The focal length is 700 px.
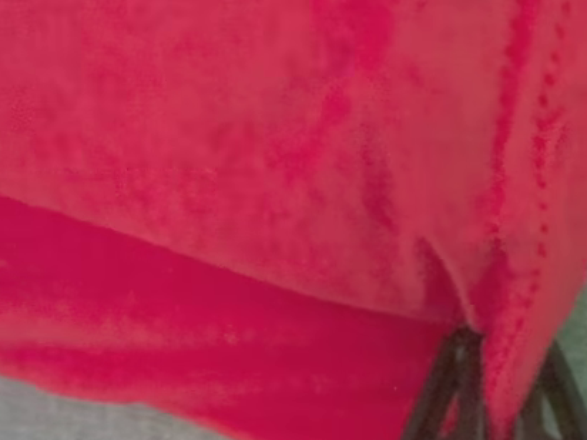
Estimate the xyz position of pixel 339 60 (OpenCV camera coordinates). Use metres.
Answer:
(0.006, -0.021, 0.093)

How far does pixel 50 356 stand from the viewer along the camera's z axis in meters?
0.12

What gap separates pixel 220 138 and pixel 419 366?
4.1 centimetres

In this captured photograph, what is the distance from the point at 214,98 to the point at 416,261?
36 millimetres

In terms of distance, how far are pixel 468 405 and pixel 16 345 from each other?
7.1 cm

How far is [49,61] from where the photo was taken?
11.1 cm

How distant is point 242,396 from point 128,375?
0.057 feet

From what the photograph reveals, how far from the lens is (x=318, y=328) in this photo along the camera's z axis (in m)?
0.10

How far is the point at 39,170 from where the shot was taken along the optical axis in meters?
0.11

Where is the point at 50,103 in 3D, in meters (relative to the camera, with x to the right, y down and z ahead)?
(-0.033, -0.017, 0.112)

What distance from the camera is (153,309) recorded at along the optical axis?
109mm

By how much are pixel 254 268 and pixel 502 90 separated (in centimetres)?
4.2

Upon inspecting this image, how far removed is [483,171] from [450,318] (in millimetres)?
20

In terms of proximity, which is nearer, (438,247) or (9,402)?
(438,247)

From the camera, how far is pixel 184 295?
0.352 ft

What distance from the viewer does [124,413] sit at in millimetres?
116

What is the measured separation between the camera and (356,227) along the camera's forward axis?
0.307ft

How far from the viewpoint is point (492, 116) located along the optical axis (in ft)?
0.28

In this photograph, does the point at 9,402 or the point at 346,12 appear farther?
the point at 9,402

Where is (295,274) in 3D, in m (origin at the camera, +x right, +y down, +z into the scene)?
(0.001, 0.007, 0.099)
